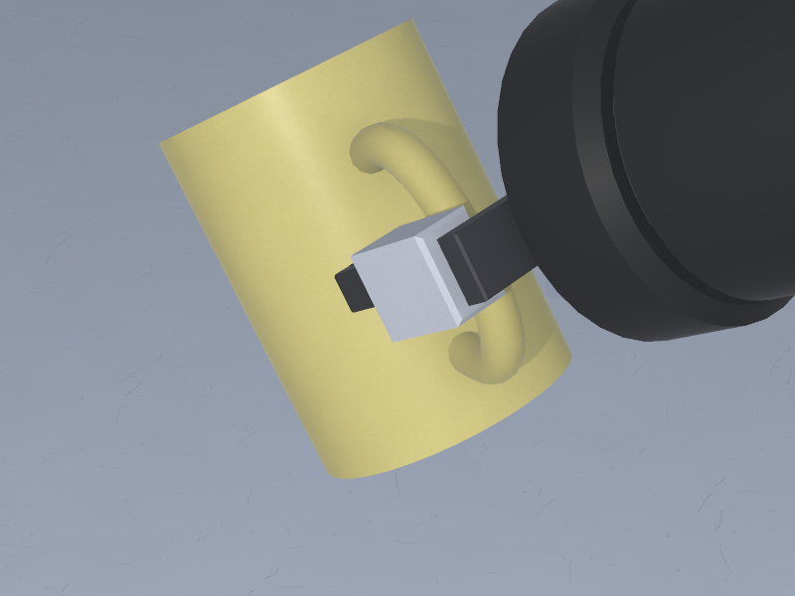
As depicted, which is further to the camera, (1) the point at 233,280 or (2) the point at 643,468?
(2) the point at 643,468

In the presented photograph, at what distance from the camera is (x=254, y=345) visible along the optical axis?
3.137 feet

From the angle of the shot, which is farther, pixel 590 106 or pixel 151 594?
pixel 151 594

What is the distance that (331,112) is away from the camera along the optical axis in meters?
0.354

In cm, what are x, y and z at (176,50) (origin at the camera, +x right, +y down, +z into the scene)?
(-22.6, -25.4, 158.5)

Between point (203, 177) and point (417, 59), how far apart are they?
0.059 metres

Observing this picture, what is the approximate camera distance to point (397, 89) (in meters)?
0.362

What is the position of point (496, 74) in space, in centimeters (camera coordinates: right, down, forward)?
(9.6, -21.7, 150.5)

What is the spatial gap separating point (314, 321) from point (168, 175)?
2.935ft

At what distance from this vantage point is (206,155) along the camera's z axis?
36.3 cm

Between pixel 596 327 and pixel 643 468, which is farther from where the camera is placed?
pixel 596 327

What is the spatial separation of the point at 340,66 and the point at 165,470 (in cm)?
49.7

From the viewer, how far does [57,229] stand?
3.709 feet

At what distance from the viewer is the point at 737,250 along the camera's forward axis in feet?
0.902

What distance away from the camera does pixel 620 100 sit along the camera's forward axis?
28.0 cm

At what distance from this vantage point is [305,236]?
14.14 inches

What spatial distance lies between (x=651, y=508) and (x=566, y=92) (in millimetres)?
529

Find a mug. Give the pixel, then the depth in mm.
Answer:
(326, 203), 357 mm
